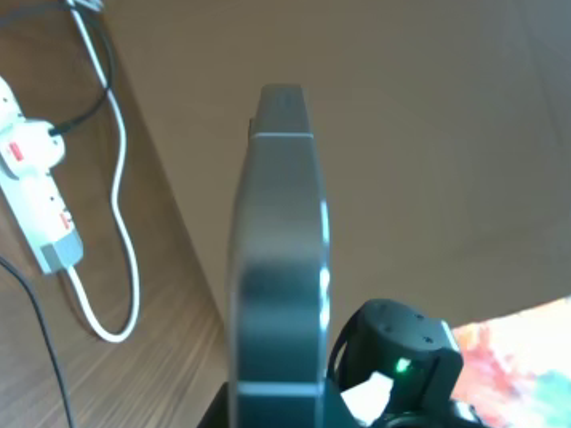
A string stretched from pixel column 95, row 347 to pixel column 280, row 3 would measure 595 millimeters.
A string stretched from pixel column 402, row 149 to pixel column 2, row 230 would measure 609 millimeters.
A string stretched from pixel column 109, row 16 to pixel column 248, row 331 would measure 943 millimeters.
